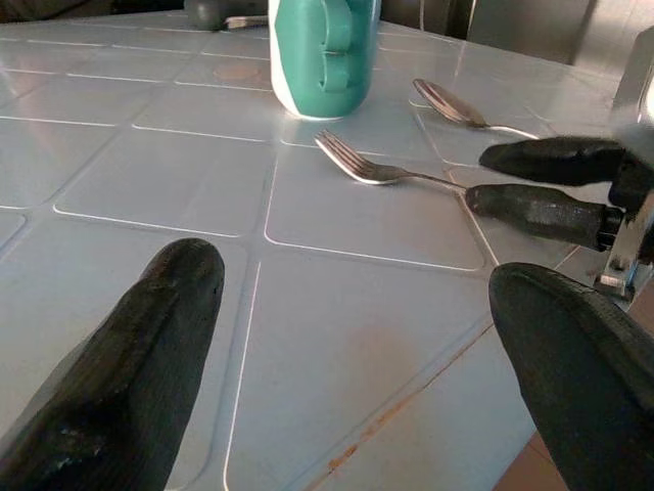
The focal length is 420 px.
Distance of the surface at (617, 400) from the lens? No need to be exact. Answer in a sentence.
The depth is 6 cm.
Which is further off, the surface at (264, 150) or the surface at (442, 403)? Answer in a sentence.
I think the surface at (264, 150).
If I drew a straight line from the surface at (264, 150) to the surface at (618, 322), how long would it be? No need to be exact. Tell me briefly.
approx 24 cm
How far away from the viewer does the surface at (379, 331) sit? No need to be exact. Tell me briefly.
16 cm or so.
